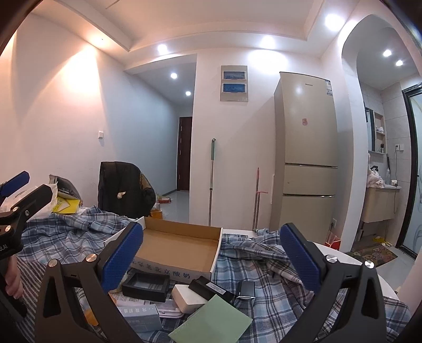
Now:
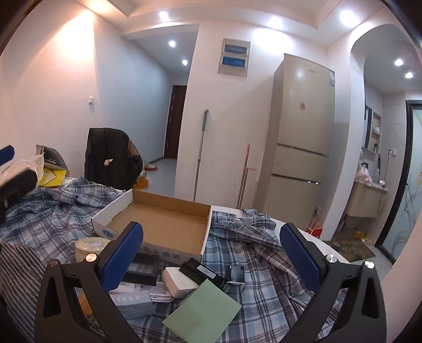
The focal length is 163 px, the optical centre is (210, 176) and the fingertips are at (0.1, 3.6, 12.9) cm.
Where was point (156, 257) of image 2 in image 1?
[167, 276]
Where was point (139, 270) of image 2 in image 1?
[149, 289]
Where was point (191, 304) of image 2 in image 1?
[199, 318]
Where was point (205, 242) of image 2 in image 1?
[215, 261]
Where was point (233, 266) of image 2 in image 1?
[244, 282]
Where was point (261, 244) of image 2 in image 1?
[272, 259]
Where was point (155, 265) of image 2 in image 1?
[165, 283]
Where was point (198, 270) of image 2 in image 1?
[208, 287]
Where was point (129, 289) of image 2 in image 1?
[137, 304]
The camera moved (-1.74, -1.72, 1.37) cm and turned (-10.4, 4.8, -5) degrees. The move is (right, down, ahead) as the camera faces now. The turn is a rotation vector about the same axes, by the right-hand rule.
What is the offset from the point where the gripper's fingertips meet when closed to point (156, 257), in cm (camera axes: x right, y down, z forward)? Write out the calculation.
In image 1: (167, 276)
Lens distortion: too large to triangulate
Depth ≈ 25.6 cm
Right of the camera ≈ -9.7 cm
Down from the camera ≈ 14.6 cm
From the fingertips = (right, down, depth) − fingertips = (-9.7, 14.6, 25.6) − (0.1, 3.6, 12.9) = (-9.8, 11.0, 12.7) cm
Would the fingertips close on that exact spot? no
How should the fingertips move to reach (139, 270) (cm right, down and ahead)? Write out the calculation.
In image 1: (149, 289)
Lens distortion: too large to triangulate
Depth ≈ 22.6 cm
Right of the camera ≈ -12.3 cm
Down from the camera ≈ 16.3 cm
From the fingertips = (right, down, depth) − fingertips = (-12.3, 16.3, 22.6) − (0.1, 3.6, 12.9) = (-12.4, 12.7, 9.7) cm
Would the fingertips close on that exact spot? no
